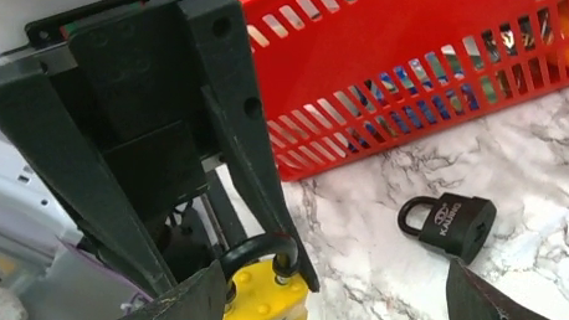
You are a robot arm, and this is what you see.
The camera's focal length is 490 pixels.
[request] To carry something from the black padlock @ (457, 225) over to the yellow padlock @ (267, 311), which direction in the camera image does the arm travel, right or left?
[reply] left
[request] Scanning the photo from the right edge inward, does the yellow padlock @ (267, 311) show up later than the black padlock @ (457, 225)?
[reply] yes
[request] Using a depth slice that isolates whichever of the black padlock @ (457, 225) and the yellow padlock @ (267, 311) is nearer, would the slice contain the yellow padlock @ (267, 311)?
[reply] yes
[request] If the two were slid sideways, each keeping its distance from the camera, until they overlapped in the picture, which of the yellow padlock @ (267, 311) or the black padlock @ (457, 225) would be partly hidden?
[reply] the black padlock
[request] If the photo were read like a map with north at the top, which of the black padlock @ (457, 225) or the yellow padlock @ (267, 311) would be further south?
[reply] the yellow padlock
